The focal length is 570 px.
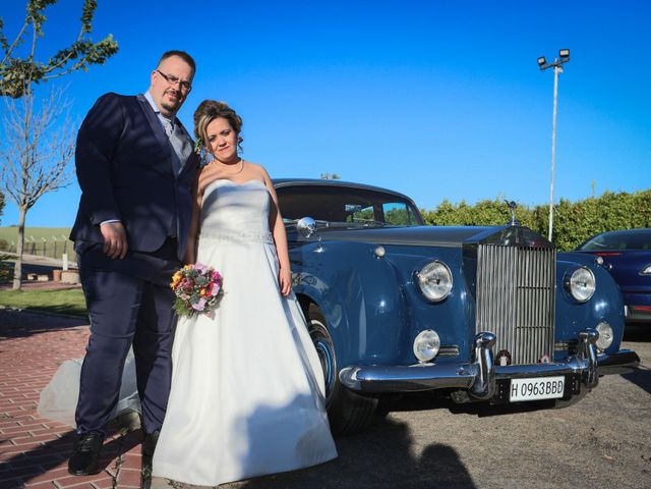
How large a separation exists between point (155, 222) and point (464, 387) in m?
1.93

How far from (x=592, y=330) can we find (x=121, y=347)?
303 centimetres

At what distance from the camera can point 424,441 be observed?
3.44 m

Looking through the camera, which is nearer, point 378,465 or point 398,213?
point 378,465

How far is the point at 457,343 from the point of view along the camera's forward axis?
3436 mm

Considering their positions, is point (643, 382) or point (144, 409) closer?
point (144, 409)

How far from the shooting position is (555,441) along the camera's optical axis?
138 inches

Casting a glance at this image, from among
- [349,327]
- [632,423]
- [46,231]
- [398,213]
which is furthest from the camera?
[46,231]

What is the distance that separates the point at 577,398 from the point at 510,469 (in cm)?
131

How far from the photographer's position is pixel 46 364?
5.61 metres

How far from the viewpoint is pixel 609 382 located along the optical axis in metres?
5.27

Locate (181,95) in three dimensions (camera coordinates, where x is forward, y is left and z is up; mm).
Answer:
(3094, 784, 812)

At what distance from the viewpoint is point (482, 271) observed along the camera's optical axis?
140 inches

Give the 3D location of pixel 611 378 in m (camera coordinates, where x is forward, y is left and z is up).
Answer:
(5.43, -2.74, -1.28)

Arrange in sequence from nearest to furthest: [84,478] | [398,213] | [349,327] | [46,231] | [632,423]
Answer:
[84,478] < [349,327] < [632,423] < [398,213] < [46,231]

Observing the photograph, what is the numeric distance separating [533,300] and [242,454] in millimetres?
2162

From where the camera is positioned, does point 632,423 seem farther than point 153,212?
Yes

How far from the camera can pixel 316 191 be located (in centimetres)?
484

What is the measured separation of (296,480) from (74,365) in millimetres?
2012

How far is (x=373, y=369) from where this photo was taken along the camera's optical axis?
3.05 metres

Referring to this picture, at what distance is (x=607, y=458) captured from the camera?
3209 mm

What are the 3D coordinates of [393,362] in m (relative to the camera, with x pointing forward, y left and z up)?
(3.18, -0.38, -0.66)

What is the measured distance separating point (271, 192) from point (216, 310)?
842mm
